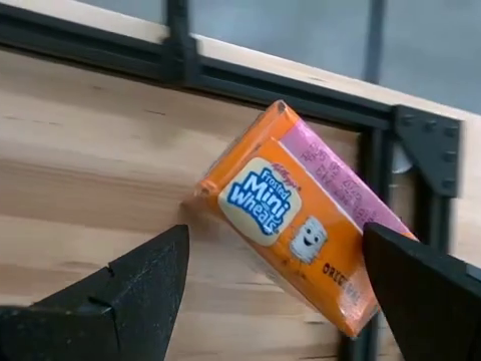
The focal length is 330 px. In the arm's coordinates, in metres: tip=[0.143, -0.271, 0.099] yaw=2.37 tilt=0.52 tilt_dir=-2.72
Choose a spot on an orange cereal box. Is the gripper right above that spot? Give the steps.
Orange cereal box: pixel (280, 189)
Going straight down, the gripper lands at: (279, 236)
Gap right in the picture ≈ -0.003 m
Gap up in the picture ≈ 0.015 m
Picture right, in the arm's axes = (cos(yaw), sin(yaw)) = (cos(2.37), sin(2.37)) = (-0.717, 0.697)
Picture up, in the arm's axes = (-sin(yaw), cos(yaw)) = (-0.697, -0.717)
Move = gap right · picture right + gap up · picture up = -0.003 · (-0.717, 0.697) + 0.015 · (-0.697, -0.717) = (-0.008, -0.013) m
Goal = tip + move = (0.143, -0.271) + (-0.008, -0.013) = (0.135, -0.284) m
Length of the move = √((-0.008)² + (-0.013)²) = 0.015 m
Lined up (within 0.02 m)? 0.015 < 0.02, so yes
